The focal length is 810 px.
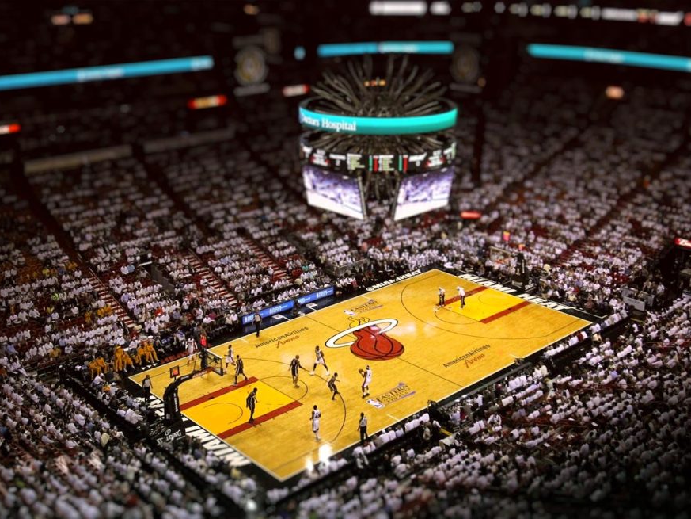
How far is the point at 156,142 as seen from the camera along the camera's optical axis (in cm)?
5240

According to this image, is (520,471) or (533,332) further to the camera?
(533,332)

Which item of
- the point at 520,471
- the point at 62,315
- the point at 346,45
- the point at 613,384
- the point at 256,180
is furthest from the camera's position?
the point at 346,45

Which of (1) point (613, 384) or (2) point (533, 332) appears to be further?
(2) point (533, 332)

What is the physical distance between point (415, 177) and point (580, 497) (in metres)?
21.3

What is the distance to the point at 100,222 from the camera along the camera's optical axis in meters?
42.9

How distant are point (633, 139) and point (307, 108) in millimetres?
26975

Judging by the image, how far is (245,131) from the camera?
185 ft

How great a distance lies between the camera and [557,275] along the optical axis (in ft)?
129

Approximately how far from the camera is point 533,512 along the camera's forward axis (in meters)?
21.4

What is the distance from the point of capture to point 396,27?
2628 inches

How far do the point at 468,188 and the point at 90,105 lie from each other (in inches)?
968

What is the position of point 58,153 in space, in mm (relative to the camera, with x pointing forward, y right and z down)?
(48832, -17398, -6423)

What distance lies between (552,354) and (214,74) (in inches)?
1317

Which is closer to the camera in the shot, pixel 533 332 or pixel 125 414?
pixel 125 414

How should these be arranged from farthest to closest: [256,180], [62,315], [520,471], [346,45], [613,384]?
[346,45] → [256,180] → [62,315] → [613,384] → [520,471]

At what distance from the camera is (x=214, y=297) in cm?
3686

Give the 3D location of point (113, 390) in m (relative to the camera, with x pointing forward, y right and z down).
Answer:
(29.80, -8.55, 4.82)

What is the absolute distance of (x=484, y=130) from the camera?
51.1 metres

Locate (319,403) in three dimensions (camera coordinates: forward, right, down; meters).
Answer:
(29.58, -0.95, 5.24)

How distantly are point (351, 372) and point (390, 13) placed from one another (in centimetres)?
4473

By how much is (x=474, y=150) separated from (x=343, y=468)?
3016cm

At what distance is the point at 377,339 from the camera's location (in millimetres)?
34575
